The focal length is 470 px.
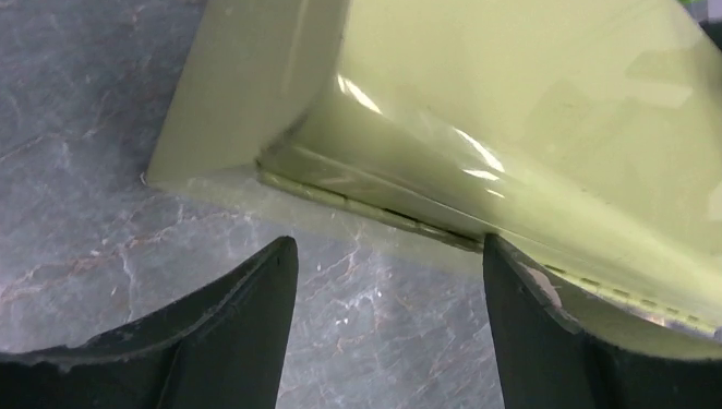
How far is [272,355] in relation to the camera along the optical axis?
0.394 feet

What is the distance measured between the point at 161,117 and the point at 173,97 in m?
0.014

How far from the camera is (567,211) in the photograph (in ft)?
0.453

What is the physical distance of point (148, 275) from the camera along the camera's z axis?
26.2 centimetres

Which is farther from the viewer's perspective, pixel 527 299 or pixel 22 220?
pixel 22 220

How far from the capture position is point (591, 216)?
0.471 ft

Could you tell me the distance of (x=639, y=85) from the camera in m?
0.173

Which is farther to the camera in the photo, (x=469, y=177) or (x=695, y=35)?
(x=695, y=35)

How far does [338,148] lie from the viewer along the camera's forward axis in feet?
0.345

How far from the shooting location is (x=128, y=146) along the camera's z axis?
0.256m

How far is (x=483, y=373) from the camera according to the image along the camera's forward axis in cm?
39.8

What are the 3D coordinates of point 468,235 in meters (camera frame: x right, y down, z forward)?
(0.034, 0.010, 0.147)

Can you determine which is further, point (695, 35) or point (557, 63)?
point (695, 35)

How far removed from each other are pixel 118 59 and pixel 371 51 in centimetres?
20.3

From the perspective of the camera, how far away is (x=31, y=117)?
0.766 feet

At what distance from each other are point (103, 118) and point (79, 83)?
20mm

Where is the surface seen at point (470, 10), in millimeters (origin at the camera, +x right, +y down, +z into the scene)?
(29, -51, 121)

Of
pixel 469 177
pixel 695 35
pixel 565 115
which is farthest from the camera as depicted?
pixel 695 35

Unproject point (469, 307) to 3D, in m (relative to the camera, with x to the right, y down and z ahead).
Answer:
(0.091, 0.085, 0.389)

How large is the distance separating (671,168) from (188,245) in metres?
0.242

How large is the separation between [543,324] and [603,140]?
0.092 metres

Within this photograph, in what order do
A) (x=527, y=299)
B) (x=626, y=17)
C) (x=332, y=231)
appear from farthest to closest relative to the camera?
(x=332, y=231) > (x=626, y=17) > (x=527, y=299)

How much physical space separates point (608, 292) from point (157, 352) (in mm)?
179
